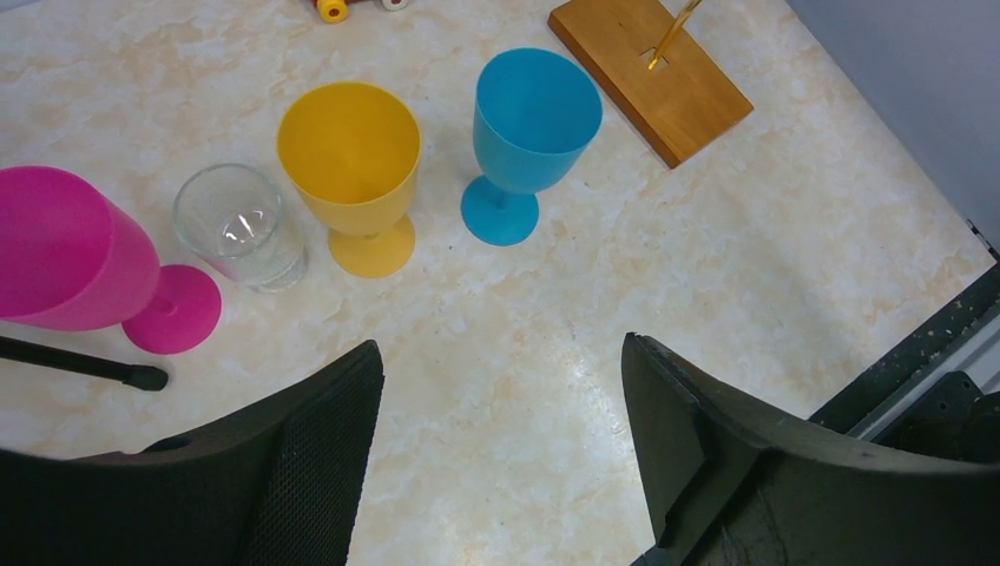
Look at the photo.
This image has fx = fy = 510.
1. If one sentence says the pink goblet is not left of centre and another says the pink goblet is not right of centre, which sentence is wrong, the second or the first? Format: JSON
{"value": "the first"}
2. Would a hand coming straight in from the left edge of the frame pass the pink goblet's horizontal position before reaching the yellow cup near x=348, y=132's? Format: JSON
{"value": "yes"}
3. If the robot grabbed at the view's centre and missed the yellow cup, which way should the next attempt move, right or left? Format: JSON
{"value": "left"}
